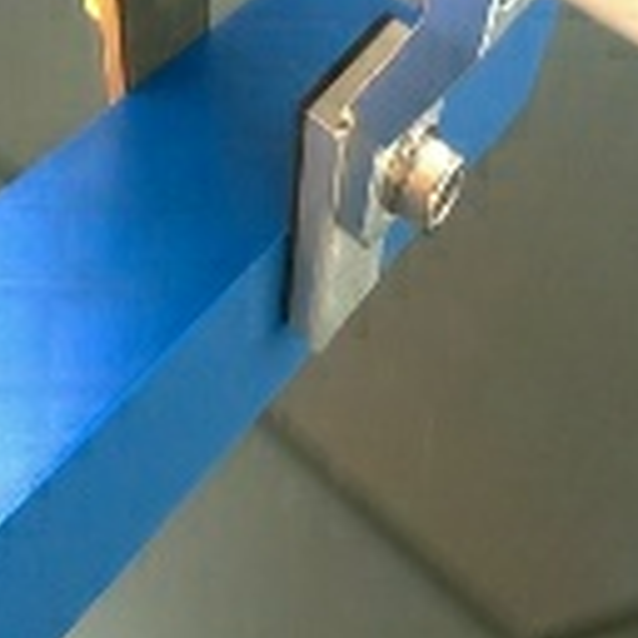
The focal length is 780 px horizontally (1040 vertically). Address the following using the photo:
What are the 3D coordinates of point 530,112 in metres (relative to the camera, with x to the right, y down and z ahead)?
(0.088, -0.065, 0.351)

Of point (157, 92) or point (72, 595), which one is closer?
point (72, 595)

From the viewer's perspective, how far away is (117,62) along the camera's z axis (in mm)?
136

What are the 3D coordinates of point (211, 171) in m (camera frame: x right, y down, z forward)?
(-0.018, -0.018, 0.128)

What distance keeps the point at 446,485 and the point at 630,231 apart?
113 millimetres

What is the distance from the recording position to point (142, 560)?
0.362 meters

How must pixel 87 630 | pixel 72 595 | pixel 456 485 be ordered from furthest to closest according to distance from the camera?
pixel 456 485 > pixel 87 630 > pixel 72 595

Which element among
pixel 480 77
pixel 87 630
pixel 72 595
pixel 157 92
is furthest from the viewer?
pixel 87 630

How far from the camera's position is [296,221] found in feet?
0.402

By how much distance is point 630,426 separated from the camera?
343 millimetres

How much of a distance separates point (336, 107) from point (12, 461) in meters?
0.056

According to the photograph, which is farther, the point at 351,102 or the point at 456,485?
the point at 456,485

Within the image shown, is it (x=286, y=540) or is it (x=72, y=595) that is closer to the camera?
(x=72, y=595)

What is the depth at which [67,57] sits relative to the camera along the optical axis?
1.462 ft

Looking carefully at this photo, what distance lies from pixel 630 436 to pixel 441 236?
10.1 cm

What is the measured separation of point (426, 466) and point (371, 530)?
0.125 feet

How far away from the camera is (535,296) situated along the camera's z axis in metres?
0.354

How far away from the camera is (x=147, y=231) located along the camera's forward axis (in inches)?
4.69

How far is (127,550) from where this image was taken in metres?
0.116

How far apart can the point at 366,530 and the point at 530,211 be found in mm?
135

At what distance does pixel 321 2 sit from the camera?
15.7cm

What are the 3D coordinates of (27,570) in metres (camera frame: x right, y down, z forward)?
(-0.038, 0.025, 0.096)

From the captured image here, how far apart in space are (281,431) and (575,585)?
148 mm
